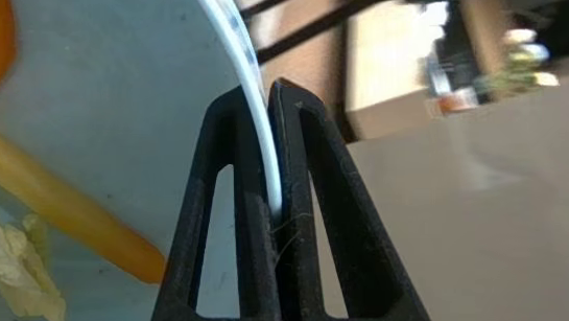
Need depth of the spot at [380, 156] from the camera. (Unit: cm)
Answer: Its depth is about 83.0 centimetres.
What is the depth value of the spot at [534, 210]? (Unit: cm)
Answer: Looks like 64.9 centimetres.
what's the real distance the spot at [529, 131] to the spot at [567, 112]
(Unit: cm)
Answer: I'd say 4.2 centimetres.
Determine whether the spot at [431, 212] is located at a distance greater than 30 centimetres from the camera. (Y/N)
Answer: Y
